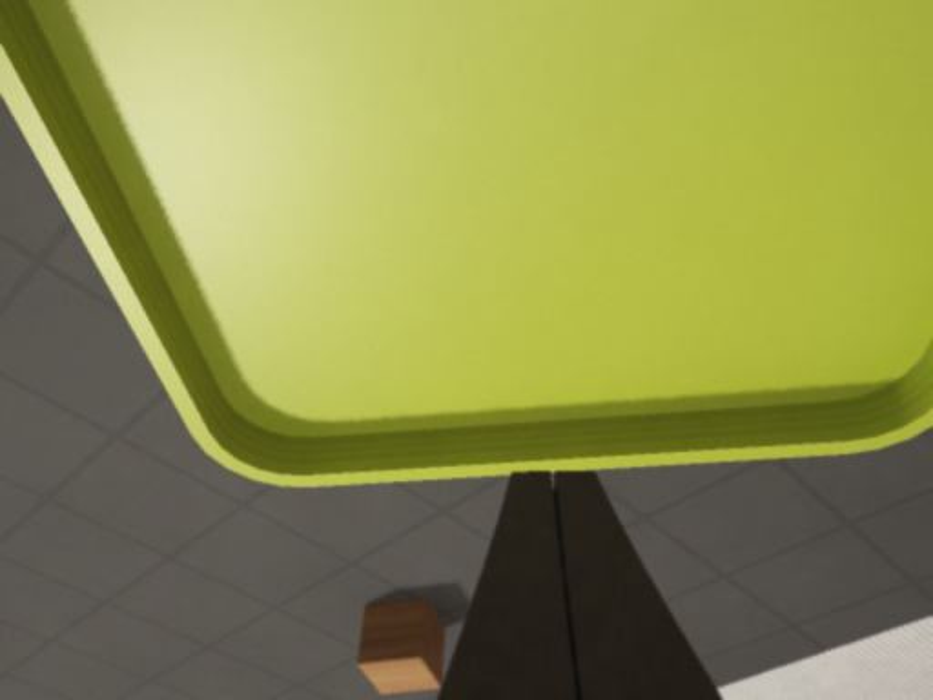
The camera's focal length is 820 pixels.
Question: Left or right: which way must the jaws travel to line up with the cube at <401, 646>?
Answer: Left

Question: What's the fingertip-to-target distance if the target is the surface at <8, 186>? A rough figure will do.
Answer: 16 cm

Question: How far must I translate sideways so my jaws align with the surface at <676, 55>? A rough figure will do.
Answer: Right: 3 cm

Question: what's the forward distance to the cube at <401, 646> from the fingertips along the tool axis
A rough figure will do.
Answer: 9 cm

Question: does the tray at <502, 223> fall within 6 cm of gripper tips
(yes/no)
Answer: No

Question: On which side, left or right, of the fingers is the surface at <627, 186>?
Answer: Right

